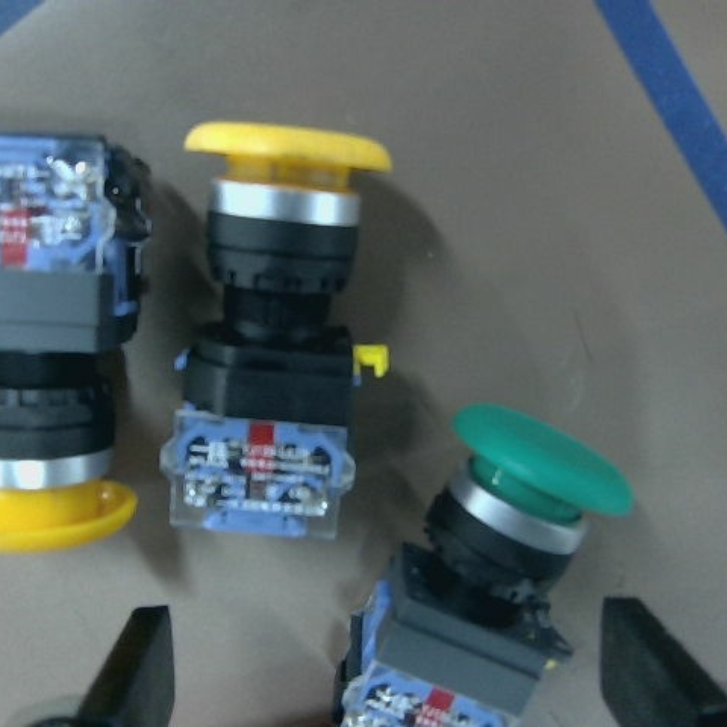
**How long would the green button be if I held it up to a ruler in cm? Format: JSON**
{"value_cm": 3}

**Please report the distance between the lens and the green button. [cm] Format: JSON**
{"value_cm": 13}

